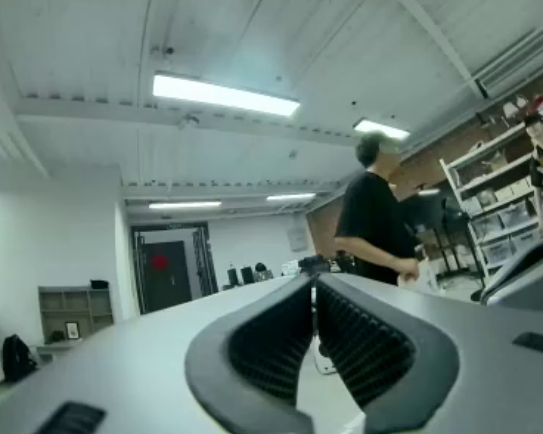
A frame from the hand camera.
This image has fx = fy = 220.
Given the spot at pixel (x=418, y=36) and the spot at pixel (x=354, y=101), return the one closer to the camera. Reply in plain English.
Of the spot at pixel (x=418, y=36) and the spot at pixel (x=354, y=101), the shallower in depth is the spot at pixel (x=418, y=36).
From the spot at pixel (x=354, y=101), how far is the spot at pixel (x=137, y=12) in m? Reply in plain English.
The spot at pixel (x=137, y=12) lies at a distance from the spot at pixel (x=354, y=101) of about 2.48 metres.
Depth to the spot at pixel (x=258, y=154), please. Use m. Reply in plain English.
The z-distance from the camera to the spot at pixel (x=258, y=154) is 3.42 metres.
